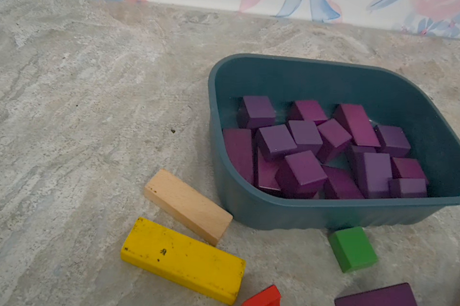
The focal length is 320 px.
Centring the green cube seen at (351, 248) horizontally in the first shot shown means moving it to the left.
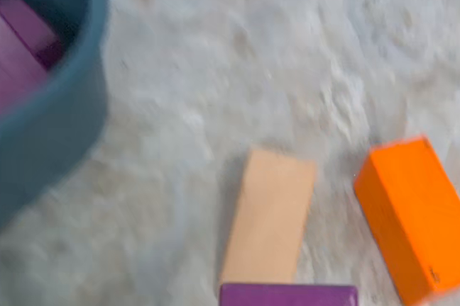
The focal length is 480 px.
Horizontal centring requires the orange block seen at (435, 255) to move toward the left.
